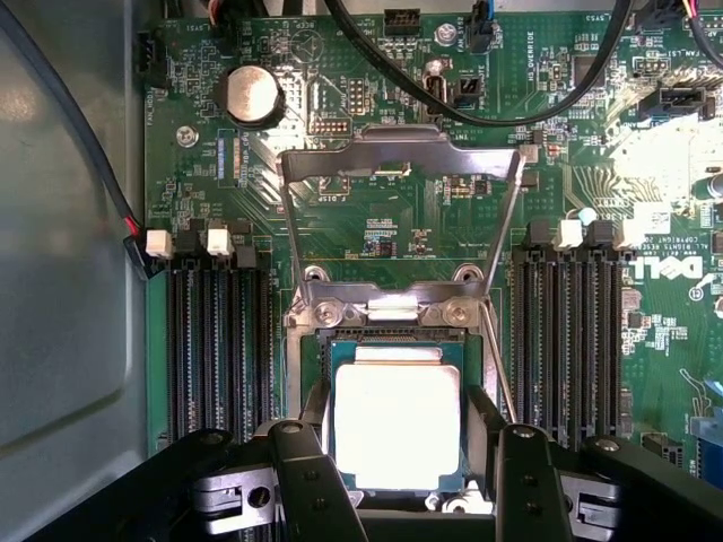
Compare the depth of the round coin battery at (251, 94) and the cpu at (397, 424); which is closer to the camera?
The cpu

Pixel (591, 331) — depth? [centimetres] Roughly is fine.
Approx. 16cm

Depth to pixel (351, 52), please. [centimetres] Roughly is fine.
Approx. 16cm

